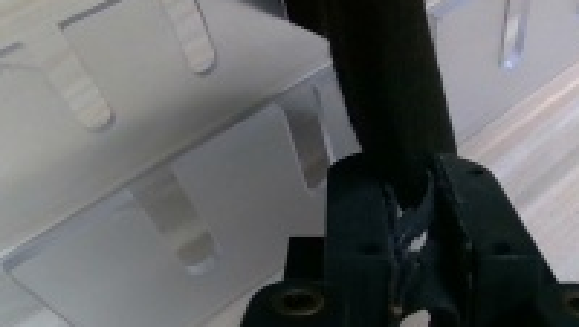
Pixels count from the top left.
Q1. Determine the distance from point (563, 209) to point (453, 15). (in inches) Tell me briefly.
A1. The 3D distance between point (563, 209) and point (453, 15) comes to 3.1 inches.

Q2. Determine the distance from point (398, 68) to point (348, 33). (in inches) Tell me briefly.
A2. The 3D distance between point (398, 68) and point (348, 33) comes to 0.3 inches.

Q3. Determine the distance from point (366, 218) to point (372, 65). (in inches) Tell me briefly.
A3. The 3D distance between point (366, 218) and point (372, 65) comes to 0.8 inches.

